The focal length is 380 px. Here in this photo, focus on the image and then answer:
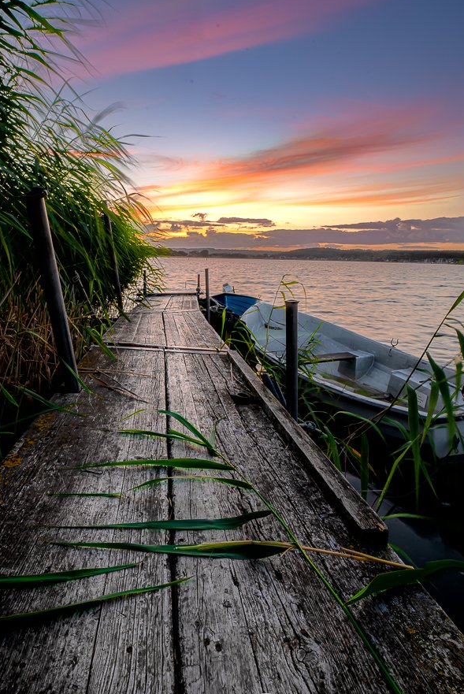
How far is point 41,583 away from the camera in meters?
0.87

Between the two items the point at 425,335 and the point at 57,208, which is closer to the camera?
the point at 57,208

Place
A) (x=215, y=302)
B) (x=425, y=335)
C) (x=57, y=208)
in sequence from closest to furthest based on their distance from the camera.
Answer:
(x=57, y=208), (x=215, y=302), (x=425, y=335)

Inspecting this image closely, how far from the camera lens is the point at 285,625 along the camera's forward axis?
2.67 ft

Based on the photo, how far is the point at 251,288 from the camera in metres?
33.7

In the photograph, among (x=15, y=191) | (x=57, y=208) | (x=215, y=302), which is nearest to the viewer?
(x=15, y=191)

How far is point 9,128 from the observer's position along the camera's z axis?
199 centimetres

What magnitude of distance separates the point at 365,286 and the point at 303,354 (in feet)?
161

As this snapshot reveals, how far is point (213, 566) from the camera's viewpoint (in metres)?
0.97

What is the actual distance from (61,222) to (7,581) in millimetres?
2442

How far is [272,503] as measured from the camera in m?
1.24

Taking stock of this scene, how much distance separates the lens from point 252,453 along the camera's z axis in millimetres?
1606

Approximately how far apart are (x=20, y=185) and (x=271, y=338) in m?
6.96

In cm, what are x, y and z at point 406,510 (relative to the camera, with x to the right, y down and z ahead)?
(213, 201, 468)

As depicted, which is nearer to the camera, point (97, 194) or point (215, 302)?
point (97, 194)

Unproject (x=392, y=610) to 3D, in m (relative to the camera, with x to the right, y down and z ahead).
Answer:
(0.36, 0.59, 0.85)

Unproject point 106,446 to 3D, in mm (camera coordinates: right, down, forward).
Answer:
(-539, 428, 1619)

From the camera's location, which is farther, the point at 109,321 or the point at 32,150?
the point at 109,321

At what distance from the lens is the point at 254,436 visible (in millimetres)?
1780

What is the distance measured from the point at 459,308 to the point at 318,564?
3256 cm

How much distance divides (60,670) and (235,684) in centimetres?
34

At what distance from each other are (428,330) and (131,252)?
19.3m

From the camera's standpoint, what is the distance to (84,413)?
1955mm
